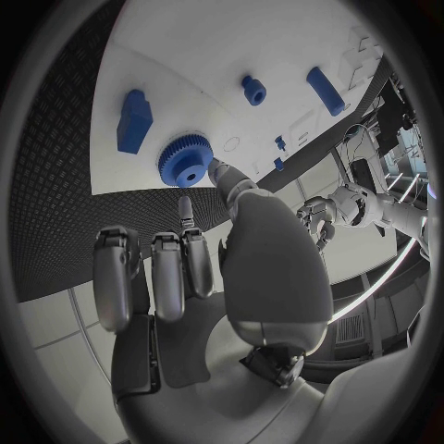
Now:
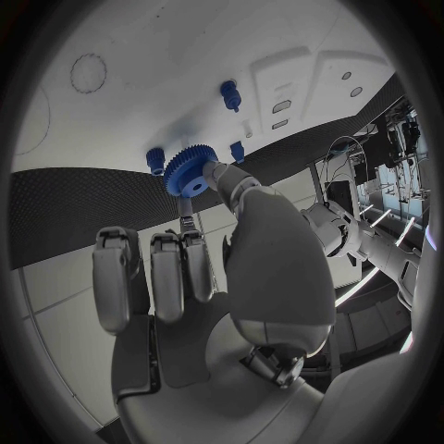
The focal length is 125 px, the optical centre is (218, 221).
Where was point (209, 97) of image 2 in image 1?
[269, 143]
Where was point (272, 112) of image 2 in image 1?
[298, 139]
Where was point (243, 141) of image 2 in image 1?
[281, 156]
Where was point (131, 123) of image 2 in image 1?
[235, 161]
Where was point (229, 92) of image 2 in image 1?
[280, 141]
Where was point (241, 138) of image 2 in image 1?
[280, 154]
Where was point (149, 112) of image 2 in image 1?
[244, 155]
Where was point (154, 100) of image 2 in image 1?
[248, 150]
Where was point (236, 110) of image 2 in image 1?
[284, 149]
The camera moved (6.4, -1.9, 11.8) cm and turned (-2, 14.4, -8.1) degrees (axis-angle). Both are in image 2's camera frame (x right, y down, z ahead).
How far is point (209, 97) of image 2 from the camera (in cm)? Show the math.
Match in image 1: (269, 143)
Lens distortion: too large to triangulate
Depth by eye: about 9.0 cm
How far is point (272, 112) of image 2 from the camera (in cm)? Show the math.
Match in image 1: (298, 139)
Lens distortion: too large to triangulate
Depth by eye: about 11.9 cm
